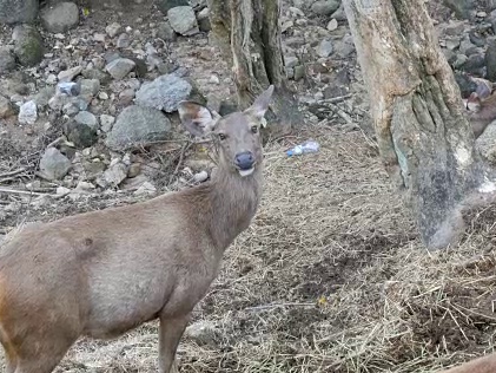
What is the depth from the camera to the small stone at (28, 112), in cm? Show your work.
Edges: (29, 100), (29, 124)
Physical span across the line of sight ≈ 26.2 cm
Apparent span = 124 − 100 = 24 px
Focal length ≈ 970 px
Depth = focal length × physical span / apparent span = 970 × 26.2 / 24 = 1058.9 cm
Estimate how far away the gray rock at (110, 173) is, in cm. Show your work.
Edges: (125, 163), (102, 187)
Physical span across the line of sight ≈ 31.6 cm
Apparent span = √((125 − 102)² + (187 − 163)²) = 33 px
Depth = focal length × physical span / apparent span = 970 × 31.6 / 33 = 928.8 cm
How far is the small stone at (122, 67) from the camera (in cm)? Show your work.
Edges: (111, 77), (132, 60)
Physical span across the line of sight ≈ 31.0 cm
Apparent span = √((132 − 111)² + (77 − 60)²) = 27 px
Depth = focal length × physical span / apparent span = 970 × 31.0 / 27 = 1113.7 cm
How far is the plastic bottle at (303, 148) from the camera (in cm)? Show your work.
Edges: (286, 152), (319, 145)
Physical span across the line of sight ≈ 33.3 cm
Apparent span = √((319 − 286)² + (152 − 145)²) = 34 px
Depth = focal length × physical span / apparent span = 970 × 33.3 / 34 = 950.0 cm
